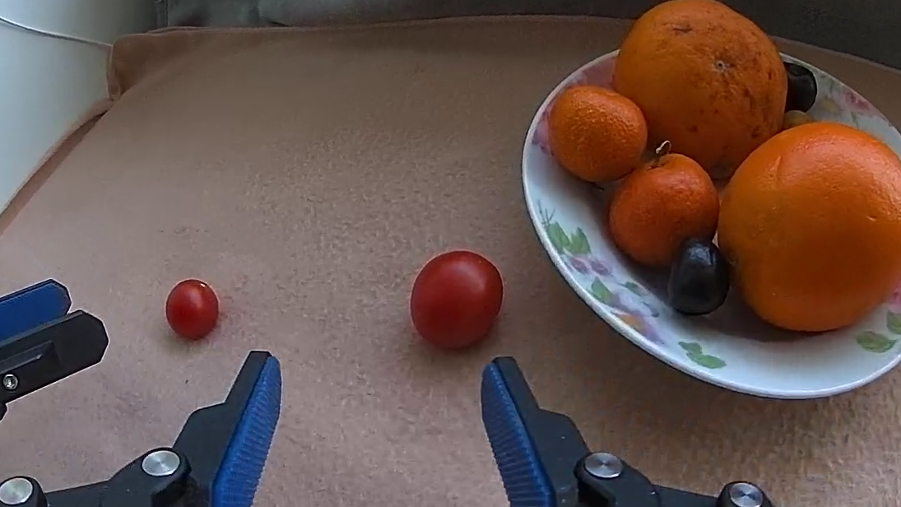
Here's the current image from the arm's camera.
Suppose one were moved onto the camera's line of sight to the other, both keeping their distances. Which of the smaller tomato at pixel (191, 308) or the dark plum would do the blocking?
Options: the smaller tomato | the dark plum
the dark plum

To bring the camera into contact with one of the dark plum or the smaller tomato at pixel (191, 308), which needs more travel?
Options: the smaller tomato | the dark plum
the smaller tomato

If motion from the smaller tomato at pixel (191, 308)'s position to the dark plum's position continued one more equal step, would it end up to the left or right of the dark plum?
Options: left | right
right

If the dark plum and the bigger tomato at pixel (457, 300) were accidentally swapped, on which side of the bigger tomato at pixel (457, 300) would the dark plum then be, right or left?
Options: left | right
left

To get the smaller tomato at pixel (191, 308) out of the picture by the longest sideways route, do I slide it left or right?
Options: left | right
right

